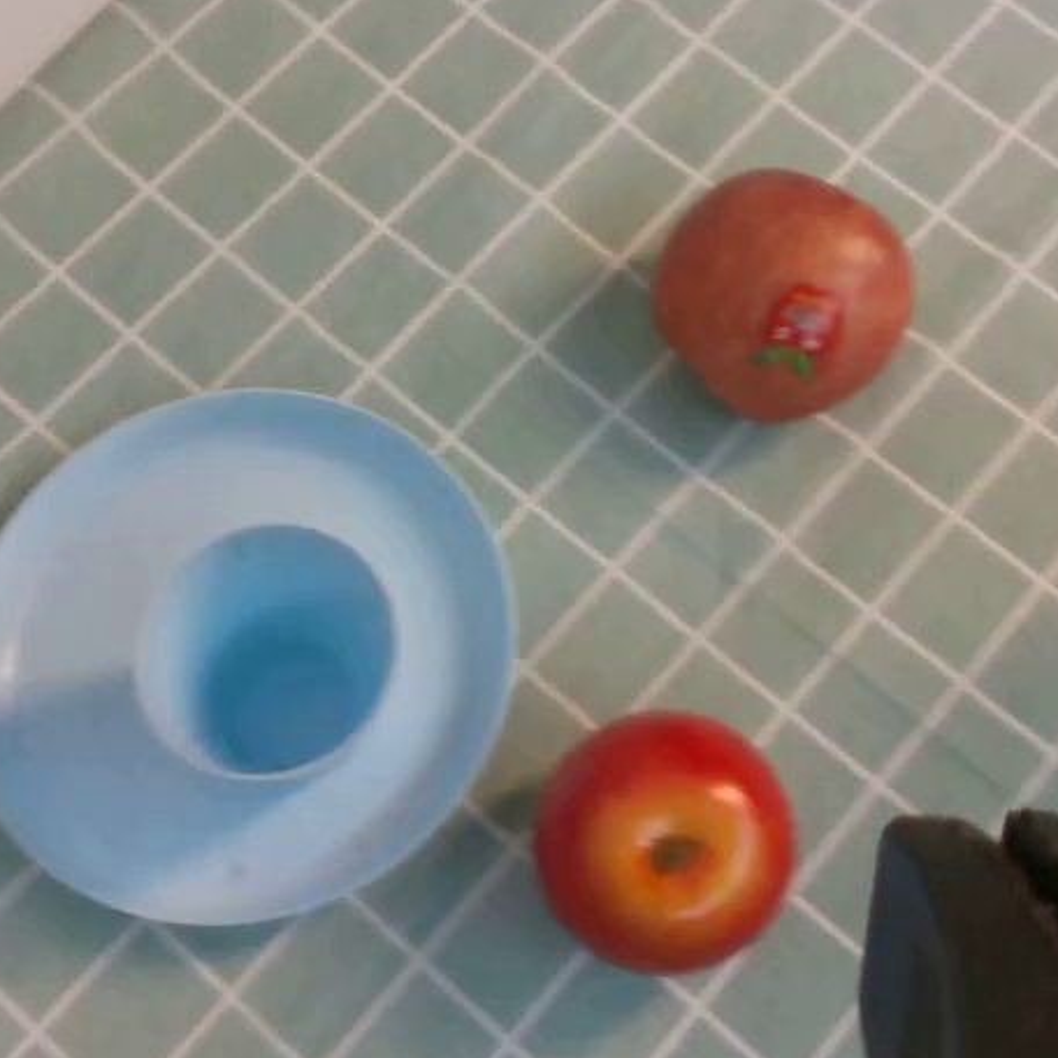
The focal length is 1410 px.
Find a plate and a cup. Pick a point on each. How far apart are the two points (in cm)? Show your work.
Plate: pixel (54, 757), depth ≈ 48.3 cm
Cup: pixel (267, 655), depth ≈ 47.3 cm
Difference in the image plane ≈ 8.2 cm
Depth difference = 48.3 - 47.3 = 1.0 cm
Distance = √(difference in the image plane² + depth difference²) = √(8.2² + 1.0²) = 8.3 cm
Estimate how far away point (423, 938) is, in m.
0.463
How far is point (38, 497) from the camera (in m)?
0.505
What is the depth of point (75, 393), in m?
0.527
